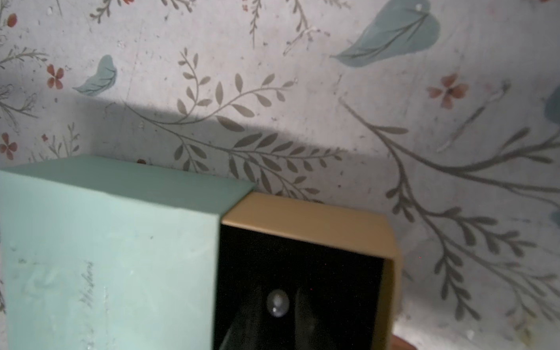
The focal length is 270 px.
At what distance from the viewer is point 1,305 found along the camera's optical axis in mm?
179

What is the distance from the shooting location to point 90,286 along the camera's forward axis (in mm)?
97

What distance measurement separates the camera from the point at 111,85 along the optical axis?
0.124m

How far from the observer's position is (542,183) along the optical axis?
0.086 meters

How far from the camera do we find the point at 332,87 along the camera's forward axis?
9.7cm

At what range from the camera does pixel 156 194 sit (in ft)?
0.306

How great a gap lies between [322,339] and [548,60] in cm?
10.2

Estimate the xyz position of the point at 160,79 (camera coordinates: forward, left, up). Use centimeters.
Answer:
(11.6, 5.3, 4.0)

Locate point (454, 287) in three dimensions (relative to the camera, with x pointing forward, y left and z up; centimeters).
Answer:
(10.0, -6.4, -3.8)

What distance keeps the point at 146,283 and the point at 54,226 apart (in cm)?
4.0

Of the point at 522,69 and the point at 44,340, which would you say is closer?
the point at 522,69

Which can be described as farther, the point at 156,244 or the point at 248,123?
the point at 248,123

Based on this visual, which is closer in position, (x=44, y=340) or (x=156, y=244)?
(x=156, y=244)

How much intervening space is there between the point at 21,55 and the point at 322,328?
18.8cm

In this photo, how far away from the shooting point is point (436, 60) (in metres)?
0.087

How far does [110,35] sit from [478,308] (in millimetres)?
184

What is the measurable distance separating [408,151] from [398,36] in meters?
0.038

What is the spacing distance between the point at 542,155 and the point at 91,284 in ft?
0.515

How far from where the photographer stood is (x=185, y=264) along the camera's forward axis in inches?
3.39

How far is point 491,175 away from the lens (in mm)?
90

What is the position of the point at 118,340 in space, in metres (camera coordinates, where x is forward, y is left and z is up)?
(0.098, 0.057, -0.054)
